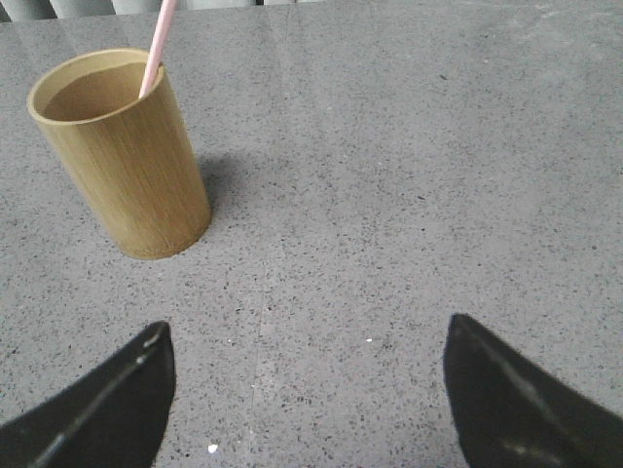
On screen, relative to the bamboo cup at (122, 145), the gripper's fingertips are lower.
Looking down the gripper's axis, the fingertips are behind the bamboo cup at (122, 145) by 7.0 in.
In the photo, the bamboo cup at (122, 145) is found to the left of the gripper.
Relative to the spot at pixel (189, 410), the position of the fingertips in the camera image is higher.
